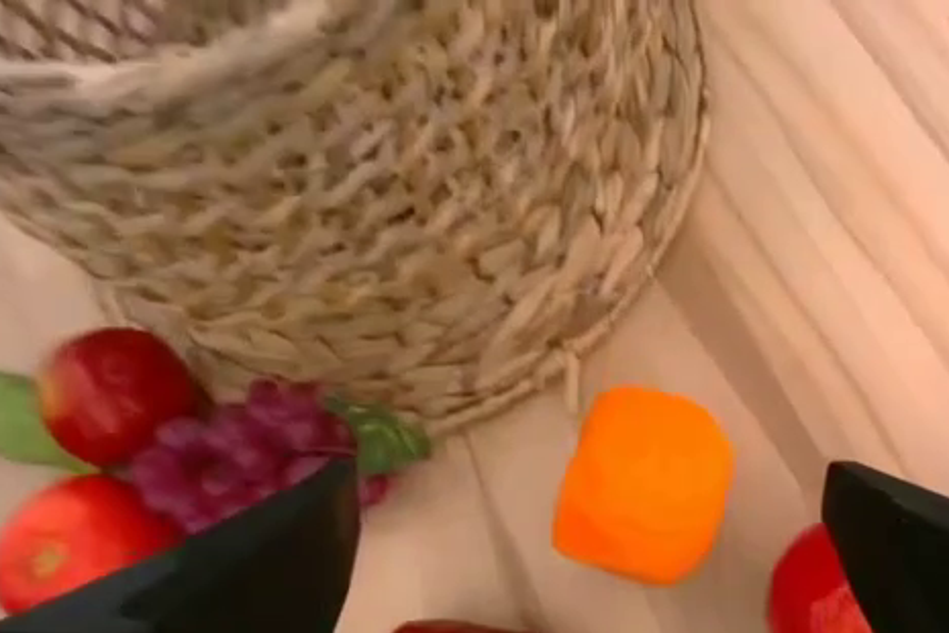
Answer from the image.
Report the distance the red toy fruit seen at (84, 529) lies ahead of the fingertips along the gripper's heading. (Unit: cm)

Looks like 14 centimeters.

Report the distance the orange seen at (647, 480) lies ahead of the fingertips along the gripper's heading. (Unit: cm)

Looks like 10 centimeters.

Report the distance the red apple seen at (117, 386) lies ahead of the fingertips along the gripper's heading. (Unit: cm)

Looks like 17 centimeters.

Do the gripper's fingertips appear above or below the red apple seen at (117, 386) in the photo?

The gripper's fingertips appear below the red apple seen at (117, 386) in the photo.

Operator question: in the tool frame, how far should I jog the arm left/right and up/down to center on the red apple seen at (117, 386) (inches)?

Go 8 inches left and 2 inches down.

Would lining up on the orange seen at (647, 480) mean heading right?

yes

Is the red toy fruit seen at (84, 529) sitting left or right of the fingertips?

Hmm, left.

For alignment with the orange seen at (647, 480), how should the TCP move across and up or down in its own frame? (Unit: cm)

You'd move 3 centimeters right and 6 centimeters down.

